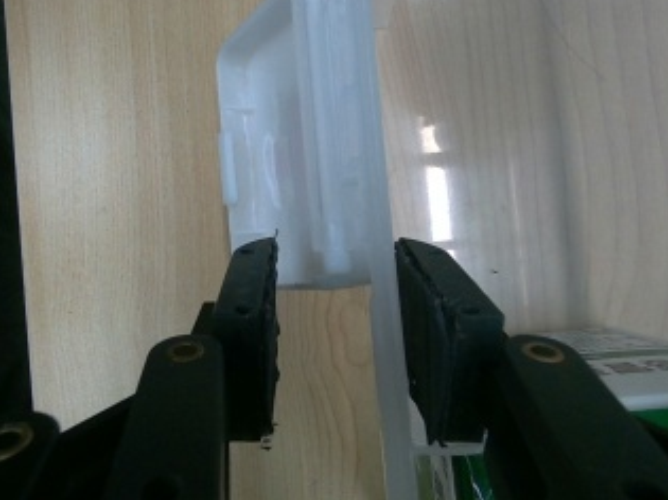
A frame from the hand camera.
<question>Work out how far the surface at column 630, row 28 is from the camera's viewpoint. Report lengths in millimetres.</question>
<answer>That's 179 mm.</answer>
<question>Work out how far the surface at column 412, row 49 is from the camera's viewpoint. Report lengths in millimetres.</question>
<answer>That's 178 mm.</answer>
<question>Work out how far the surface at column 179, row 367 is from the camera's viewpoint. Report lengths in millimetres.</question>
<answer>That's 65 mm.</answer>
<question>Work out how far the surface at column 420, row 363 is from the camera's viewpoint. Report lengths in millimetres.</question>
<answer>That's 87 mm.</answer>
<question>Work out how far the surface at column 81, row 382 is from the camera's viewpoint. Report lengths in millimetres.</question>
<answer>That's 172 mm.</answer>
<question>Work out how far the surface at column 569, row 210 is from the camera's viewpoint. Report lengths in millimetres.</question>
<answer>That's 177 mm.</answer>
